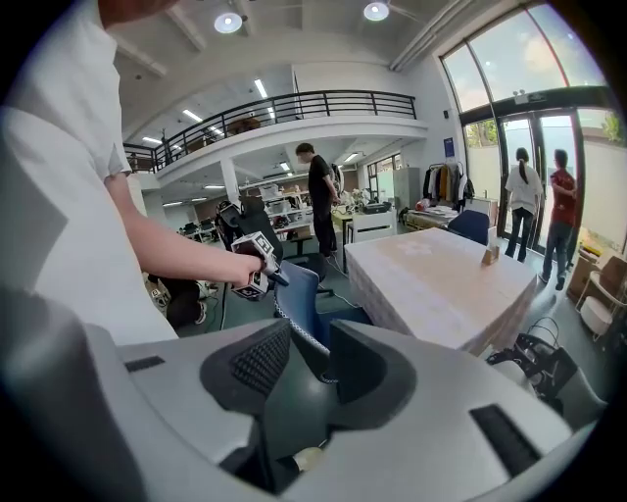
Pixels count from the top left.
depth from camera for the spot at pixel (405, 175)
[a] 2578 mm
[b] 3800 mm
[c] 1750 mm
[b]
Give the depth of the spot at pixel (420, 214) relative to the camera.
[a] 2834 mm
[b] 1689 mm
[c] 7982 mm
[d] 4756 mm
[a]
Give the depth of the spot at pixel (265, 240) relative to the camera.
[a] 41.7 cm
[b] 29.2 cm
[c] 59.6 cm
[a]
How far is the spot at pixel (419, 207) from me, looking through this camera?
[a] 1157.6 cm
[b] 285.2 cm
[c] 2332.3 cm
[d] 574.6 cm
[b]
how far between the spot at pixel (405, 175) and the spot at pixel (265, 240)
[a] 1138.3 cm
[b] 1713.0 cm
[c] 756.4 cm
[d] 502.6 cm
[d]
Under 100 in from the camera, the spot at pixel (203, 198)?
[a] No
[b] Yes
[a]
